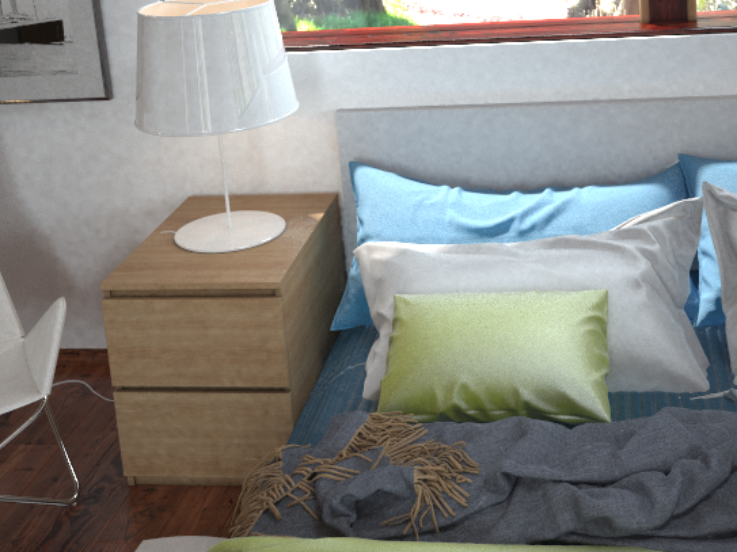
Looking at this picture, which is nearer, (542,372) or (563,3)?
(542,372)

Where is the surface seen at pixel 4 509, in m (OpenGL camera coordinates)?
(-0.85, -0.53, -2.97)

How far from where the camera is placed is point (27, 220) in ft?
11.5

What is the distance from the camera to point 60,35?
3234 mm

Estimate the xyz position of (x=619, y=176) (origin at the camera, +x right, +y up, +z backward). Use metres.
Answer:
(0.65, 0.25, -3.09)

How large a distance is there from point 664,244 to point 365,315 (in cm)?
74

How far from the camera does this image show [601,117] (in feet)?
9.95

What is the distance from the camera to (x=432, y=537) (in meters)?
2.11

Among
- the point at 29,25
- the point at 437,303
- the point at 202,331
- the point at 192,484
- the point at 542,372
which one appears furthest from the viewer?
the point at 29,25

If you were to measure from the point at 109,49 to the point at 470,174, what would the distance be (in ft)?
3.47

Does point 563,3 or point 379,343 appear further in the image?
point 563,3

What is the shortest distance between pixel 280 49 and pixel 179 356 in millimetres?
747

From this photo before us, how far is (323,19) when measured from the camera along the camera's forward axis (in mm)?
3252

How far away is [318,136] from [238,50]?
1.85 feet

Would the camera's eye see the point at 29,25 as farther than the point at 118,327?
Yes

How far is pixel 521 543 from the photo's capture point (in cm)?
204

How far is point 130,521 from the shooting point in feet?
9.44

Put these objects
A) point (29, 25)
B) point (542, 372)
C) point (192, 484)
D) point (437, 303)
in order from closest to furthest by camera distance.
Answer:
point (542, 372) → point (437, 303) → point (192, 484) → point (29, 25)

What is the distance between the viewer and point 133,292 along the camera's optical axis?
2824 millimetres

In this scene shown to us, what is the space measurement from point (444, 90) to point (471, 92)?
7 centimetres

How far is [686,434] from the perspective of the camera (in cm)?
210

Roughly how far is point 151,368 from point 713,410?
1280 millimetres

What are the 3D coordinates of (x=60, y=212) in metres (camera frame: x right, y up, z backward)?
(-0.89, 0.19, -3.48)
